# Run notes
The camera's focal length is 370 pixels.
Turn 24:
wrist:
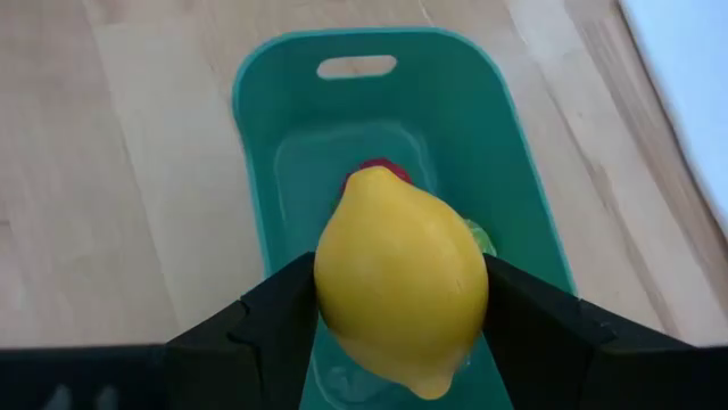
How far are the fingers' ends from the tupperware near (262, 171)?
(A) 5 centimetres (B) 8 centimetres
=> (B) 8 centimetres
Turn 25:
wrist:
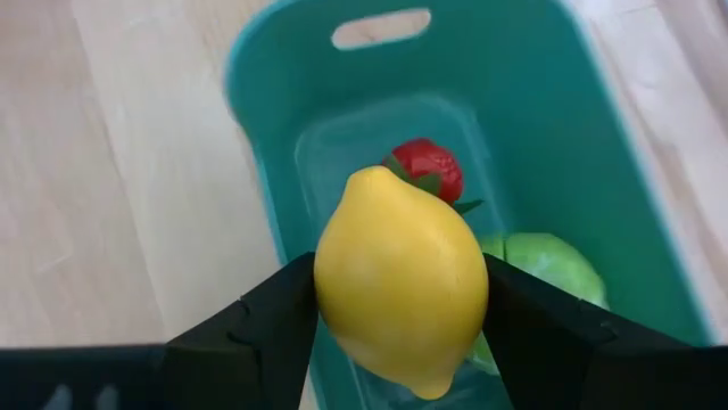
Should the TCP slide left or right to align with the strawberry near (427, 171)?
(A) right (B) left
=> (A) right
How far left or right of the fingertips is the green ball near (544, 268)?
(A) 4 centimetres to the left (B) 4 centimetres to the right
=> (B) 4 centimetres to the right
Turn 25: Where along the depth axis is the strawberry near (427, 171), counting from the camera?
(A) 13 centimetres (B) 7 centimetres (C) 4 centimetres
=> (A) 13 centimetres
